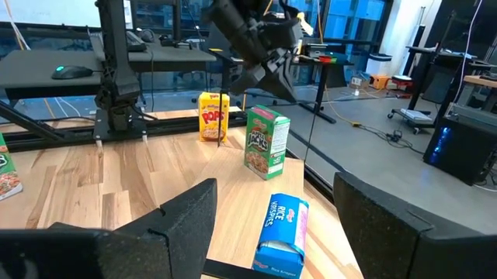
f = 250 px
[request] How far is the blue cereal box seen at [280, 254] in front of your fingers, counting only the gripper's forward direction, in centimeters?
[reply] 4.7 cm.
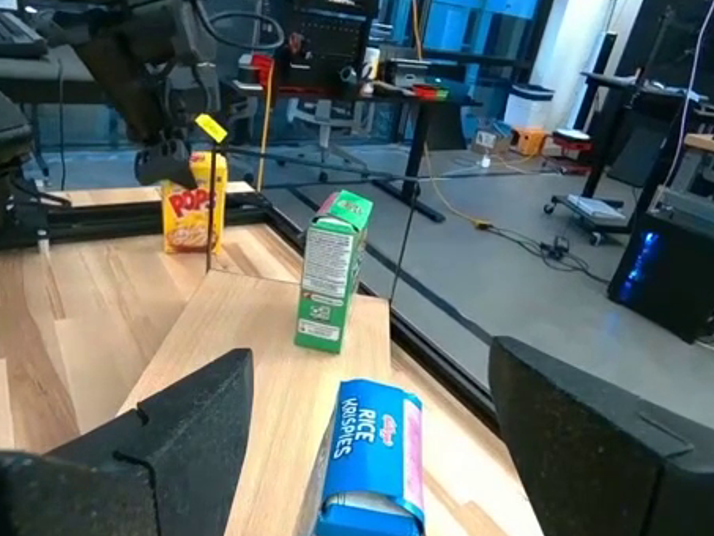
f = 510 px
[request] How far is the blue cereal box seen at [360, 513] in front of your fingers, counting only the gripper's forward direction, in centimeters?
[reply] 3.5 cm.
